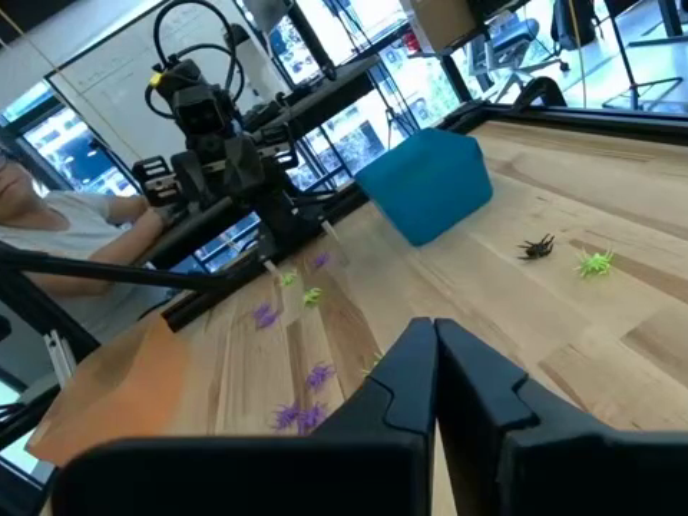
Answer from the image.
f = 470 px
Operator: Suppose someone exchanges the positions of the purple spider at pixel column 323, row 371 and the tiny yellow-green plastic spider at pixel column 594, row 264; where would the purple spider at pixel column 323, row 371 sit relative to the tiny yellow-green plastic spider at pixel column 594, row 264 in the photo, left or right?
Robot: right
Operator: Dragging the mouse pointer from the purple spider at pixel column 323, row 371 to the tiny yellow-green plastic spider at pixel column 594, row 264 in this image, which way would it move, right or left?
Robot: right
Operator: Tearing strips off a print of this image starting at its bottom, which of the purple spider at pixel column 323, row 371 or the small black spider at pixel column 536, row 251 is torn away first?
Robot: the purple spider
Operator: In photo terms, if a rope tied to the small black spider at pixel column 536, row 251 is pulled rightwards, does the small black spider at pixel column 536, row 251 move toward the centre or away from the centre?
Robot: away from the centre
